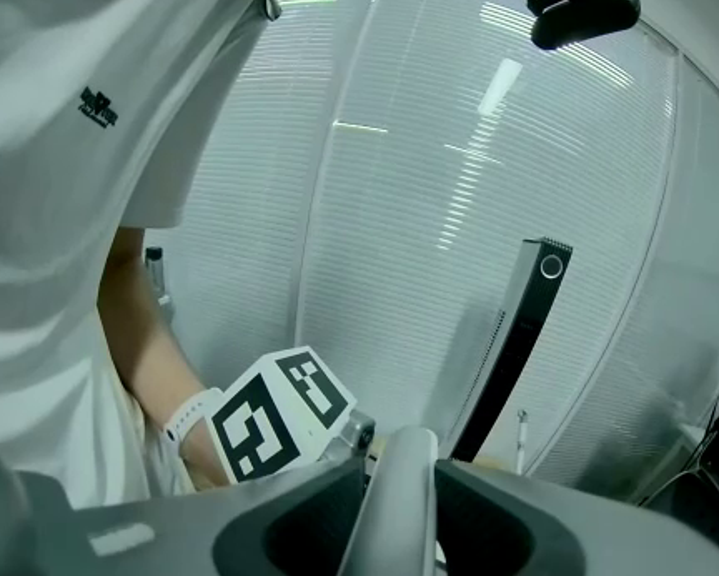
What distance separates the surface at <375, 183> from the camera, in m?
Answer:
The depth is 0.767 meters.
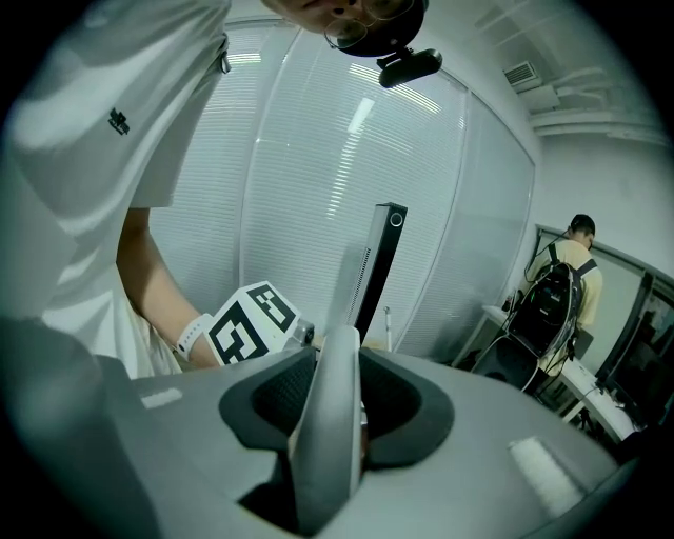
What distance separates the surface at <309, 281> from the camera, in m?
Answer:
The depth is 0.890 meters.
